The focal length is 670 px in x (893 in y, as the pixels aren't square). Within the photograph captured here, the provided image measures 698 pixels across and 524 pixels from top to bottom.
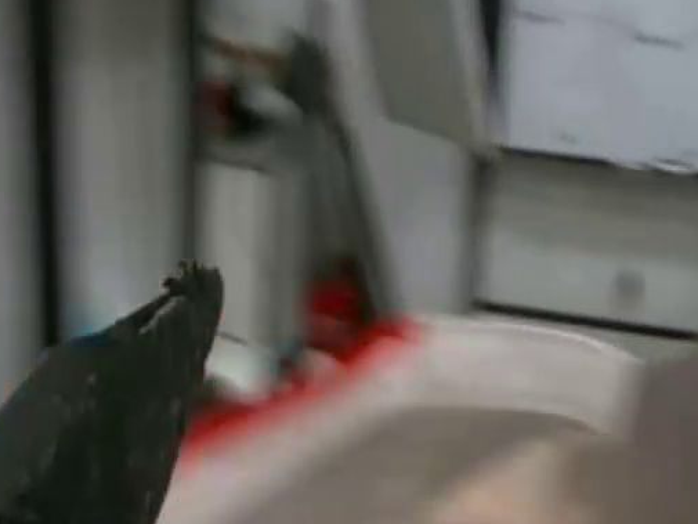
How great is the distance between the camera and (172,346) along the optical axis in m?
0.11

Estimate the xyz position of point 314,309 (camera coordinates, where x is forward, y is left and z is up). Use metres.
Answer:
(2.756, 0.122, -0.142)

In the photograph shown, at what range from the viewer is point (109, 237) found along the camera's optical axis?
121.3 centimetres

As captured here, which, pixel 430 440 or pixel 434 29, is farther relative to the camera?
pixel 434 29

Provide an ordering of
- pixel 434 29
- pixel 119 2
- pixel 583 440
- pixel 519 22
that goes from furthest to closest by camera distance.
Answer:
pixel 519 22, pixel 434 29, pixel 119 2, pixel 583 440

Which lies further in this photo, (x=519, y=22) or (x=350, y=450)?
(x=519, y=22)

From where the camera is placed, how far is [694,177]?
2.58 metres

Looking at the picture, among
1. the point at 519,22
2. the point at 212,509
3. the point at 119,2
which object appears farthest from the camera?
the point at 519,22

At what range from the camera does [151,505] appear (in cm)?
10.7

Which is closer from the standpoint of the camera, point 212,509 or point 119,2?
point 212,509

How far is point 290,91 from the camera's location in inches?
91.88

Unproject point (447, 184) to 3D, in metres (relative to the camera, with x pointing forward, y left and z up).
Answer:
(2.940, -0.441, 0.253)

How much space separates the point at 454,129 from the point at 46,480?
168.3 cm

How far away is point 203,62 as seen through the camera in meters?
1.43

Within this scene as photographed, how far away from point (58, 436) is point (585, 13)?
2.75 m

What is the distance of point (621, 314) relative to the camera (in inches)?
113.57

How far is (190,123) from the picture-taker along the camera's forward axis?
1410 millimetres

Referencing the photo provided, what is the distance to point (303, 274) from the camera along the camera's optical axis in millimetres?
2650

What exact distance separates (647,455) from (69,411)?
25.8 centimetres

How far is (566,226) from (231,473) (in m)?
2.80

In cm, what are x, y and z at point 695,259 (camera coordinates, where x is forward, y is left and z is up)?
(278.3, -152.7, 1.2)

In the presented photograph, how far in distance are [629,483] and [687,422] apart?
0.107 feet
